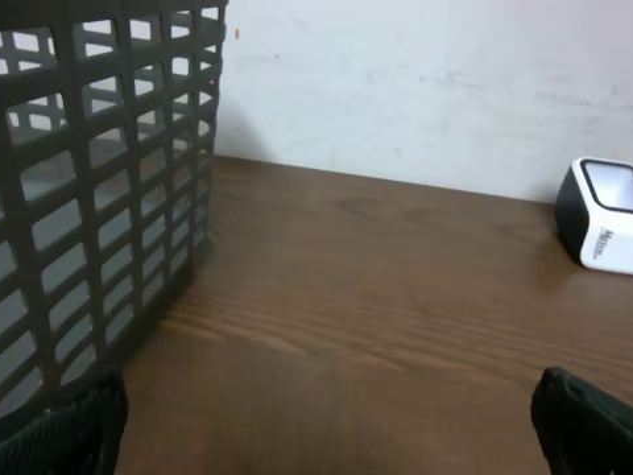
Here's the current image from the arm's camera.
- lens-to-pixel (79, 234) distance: 0.197 m
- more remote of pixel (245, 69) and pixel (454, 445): pixel (245, 69)
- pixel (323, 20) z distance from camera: 0.518 m
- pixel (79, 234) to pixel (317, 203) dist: 0.352 m
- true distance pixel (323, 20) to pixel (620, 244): 0.418 m
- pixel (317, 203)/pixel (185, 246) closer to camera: pixel (185, 246)
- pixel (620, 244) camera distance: 0.434 m
